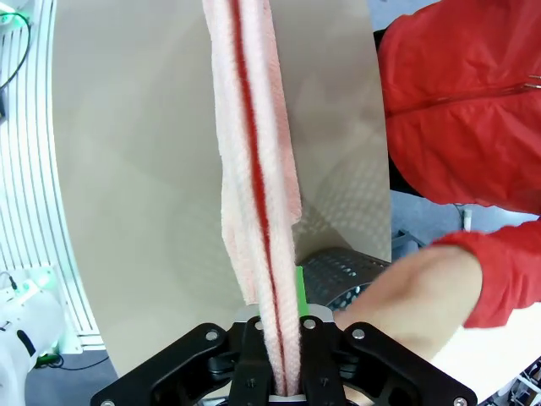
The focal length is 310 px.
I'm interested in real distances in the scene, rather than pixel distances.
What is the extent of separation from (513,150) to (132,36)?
0.601m

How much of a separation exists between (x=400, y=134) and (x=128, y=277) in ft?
1.837

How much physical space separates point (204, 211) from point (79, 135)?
254mm

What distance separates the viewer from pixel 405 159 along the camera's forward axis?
0.552 meters

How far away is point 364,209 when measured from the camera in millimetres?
555

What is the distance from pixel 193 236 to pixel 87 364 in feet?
5.073

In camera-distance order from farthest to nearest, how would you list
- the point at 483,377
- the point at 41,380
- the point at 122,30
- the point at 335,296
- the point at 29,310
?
the point at 41,380
the point at 483,377
the point at 29,310
the point at 122,30
the point at 335,296

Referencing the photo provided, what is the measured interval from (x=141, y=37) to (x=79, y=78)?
12.7 centimetres

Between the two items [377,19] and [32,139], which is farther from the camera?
[377,19]

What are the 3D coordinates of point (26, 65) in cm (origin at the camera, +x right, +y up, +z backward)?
(-57.6, 33.7, -48.9)

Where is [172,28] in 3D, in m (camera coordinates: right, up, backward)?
(-0.166, 0.303, -0.432)

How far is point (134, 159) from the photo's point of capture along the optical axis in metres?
0.458

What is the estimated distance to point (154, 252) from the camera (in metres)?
0.489

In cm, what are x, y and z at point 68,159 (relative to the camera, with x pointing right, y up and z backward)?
(-34.2, 8.4, -43.1)

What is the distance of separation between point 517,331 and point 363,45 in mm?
1089

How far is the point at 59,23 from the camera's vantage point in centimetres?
38.0

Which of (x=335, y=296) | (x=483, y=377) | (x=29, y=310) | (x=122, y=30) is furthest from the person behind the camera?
(x=483, y=377)

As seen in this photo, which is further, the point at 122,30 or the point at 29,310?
the point at 29,310

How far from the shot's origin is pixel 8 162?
51.9 centimetres

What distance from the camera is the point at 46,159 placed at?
0.540m

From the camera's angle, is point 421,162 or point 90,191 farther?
point 421,162

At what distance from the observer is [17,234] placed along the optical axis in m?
0.545

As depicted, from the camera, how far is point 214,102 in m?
0.463
